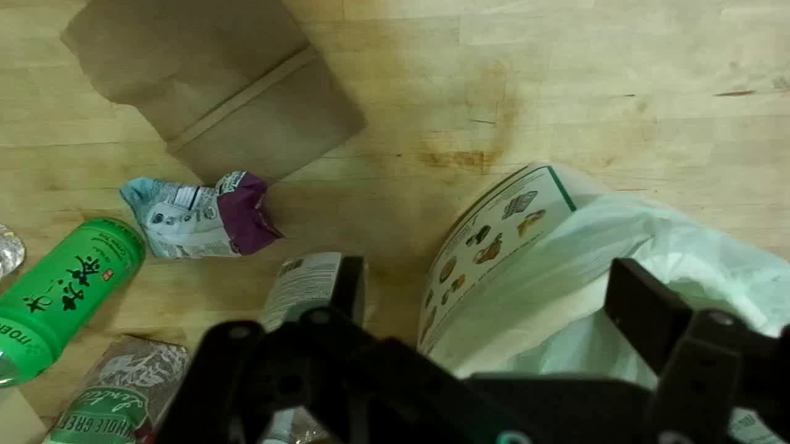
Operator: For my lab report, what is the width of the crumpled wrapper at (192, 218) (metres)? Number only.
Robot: 0.066
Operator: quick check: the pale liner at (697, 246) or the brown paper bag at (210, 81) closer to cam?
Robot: pale liner
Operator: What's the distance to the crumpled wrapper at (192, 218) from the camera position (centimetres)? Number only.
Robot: 39.5
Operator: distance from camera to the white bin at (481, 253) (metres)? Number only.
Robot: 0.363
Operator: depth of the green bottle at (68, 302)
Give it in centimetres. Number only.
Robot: 37.7
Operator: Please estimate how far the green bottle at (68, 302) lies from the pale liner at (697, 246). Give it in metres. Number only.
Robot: 0.458
